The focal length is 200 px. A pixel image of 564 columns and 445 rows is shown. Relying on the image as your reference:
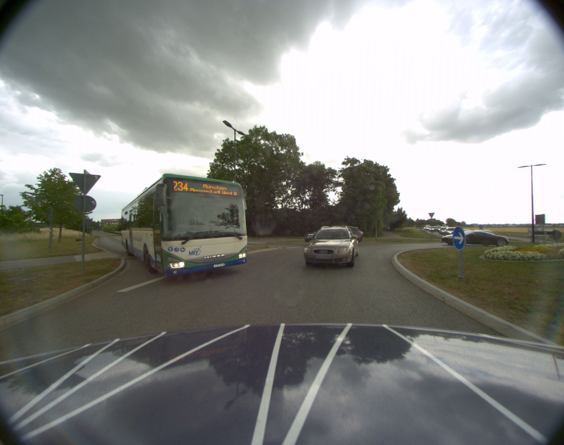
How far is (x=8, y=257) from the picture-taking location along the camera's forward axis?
10.9m

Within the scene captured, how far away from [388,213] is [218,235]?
1656 inches

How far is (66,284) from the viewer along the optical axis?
5.93m

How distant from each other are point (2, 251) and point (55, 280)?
1280cm

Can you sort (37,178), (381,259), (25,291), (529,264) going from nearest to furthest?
(25,291) < (529,264) < (381,259) < (37,178)

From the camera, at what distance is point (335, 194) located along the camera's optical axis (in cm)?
4207

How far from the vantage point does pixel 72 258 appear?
1130 centimetres

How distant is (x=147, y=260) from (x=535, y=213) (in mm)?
34286

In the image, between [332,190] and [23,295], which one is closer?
[23,295]

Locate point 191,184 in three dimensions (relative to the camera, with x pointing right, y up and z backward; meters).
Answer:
(-2.53, 1.11, -5.50)

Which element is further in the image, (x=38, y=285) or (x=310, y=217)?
(x=310, y=217)

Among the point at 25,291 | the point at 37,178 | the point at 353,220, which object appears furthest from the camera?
the point at 353,220

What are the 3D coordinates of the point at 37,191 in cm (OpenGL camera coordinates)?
(-1814, 241, -1462)

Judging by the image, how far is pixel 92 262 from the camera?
9517 millimetres

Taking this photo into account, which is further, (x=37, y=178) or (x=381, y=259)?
(x=37, y=178)

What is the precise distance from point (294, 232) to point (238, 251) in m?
24.0

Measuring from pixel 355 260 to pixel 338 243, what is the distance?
207 cm

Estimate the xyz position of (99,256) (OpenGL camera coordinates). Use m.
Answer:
(-10.95, -1.91, -11.78)

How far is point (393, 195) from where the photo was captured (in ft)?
116

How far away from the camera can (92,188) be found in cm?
705

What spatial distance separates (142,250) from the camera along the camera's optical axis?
7034 millimetres

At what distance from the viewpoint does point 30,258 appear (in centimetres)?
1065

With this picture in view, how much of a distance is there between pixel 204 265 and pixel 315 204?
3186 centimetres
